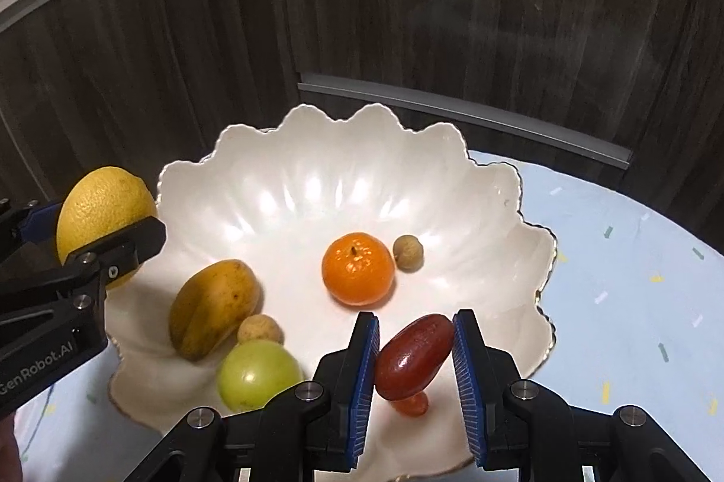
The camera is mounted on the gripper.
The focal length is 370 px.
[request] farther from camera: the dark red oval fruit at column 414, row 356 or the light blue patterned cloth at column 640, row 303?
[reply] the light blue patterned cloth
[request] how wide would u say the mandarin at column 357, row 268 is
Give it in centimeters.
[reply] about 4.6 cm
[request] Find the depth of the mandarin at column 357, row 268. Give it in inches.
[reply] about 8.6 in
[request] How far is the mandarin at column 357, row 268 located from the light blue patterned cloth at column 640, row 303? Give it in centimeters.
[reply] about 21.7 cm
